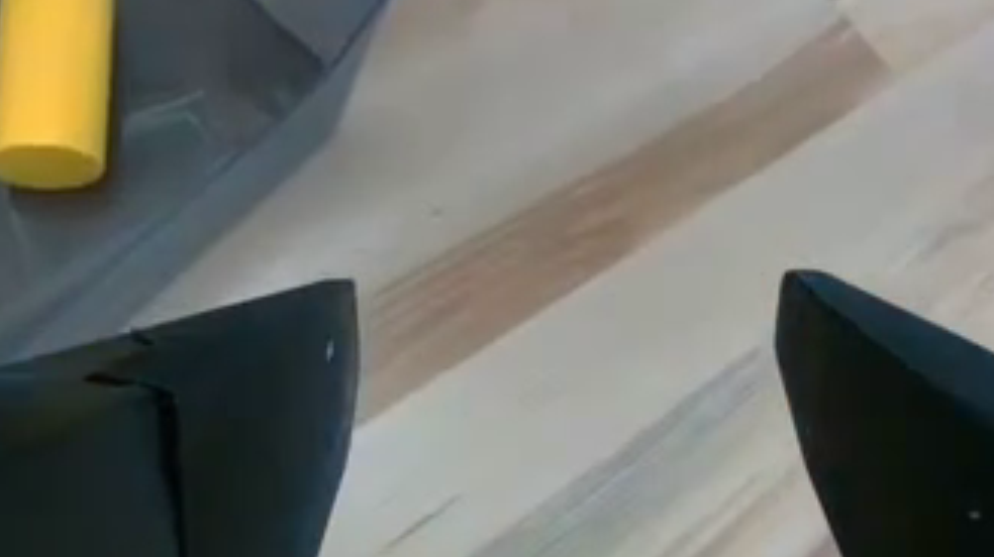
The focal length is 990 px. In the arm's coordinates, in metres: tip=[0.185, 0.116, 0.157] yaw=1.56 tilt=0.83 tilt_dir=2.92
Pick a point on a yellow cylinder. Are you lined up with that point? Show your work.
Yellow cylinder: pixel (50, 107)
Spot straight below the gripper: (375, 503)
Offset right in the image ~ -0.093 m
Offset up in the image ~ 0.091 m
Image right, in the arm's axes = (cos(yaw), sin(yaw)) = (cos(1.56), sin(1.56)) = (0.011, 1.000)
Image up, in the arm's axes = (-sin(yaw), cos(yaw)) = (-1.000, 0.011)
Move = offset right * image right + offset up * image up = -0.093 * (0.011, 1.000) + 0.091 * (-1.000, 0.011) = (-0.092, -0.092) m
Target = tip + move = (0.185, 0.116) + (-0.092, -0.092) = (0.093, 0.024) m
Distance to move = sqrt((-0.092)**2 + (-0.092)**2) = 0.130 m
Lined up (within 0.02 m)? 0.130 >= 0.02, so no
